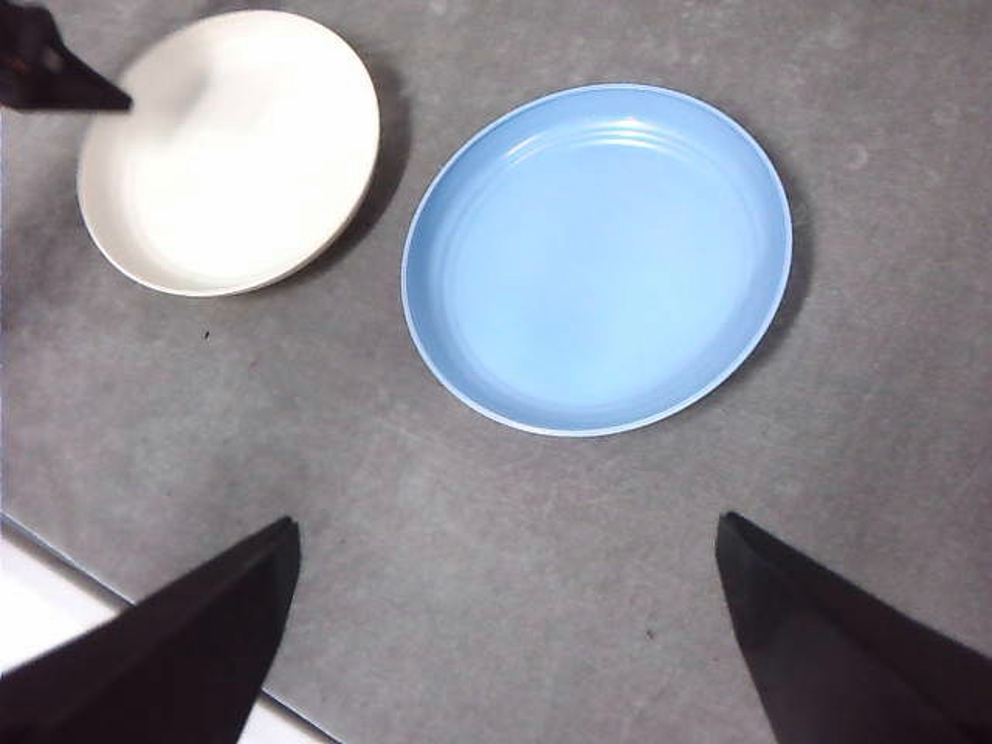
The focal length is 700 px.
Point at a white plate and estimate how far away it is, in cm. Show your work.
Location: (233, 148)
Edge pixels: (117, 268), (344, 40)
Apparent size = √((344 - 117)² + (268 - 40)²) = 322 px
True size ≈ 20.3 cm
Depth = focal length · true size / apparent size = 700 · 20.3 / 322 = 44.1 cm
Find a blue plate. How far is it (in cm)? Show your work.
Location: (597, 254)
Edge pixels: (403, 309), (789, 212)
Apparent size = √((789 - 403)² + (309 - 212)²) = 398 px
True size ≈ 20.0 cm
Depth = focal length · true size / apparent size = 700 · 20.0 / 398 = 35.2 cm
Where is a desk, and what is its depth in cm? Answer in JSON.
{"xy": [870, 433], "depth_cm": 31.5}
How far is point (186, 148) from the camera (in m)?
0.486
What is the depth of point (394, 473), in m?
0.371
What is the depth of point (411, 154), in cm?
44.4
